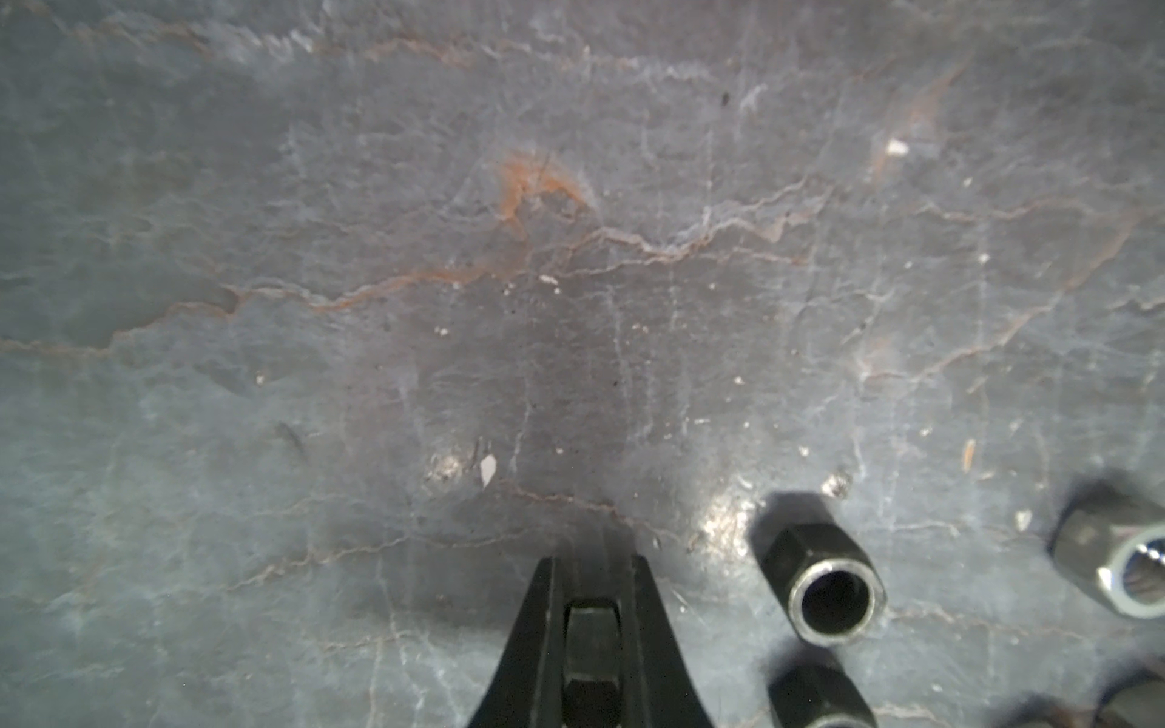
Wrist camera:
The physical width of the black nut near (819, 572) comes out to 0.020 m.
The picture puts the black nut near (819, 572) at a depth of 0.085 m.
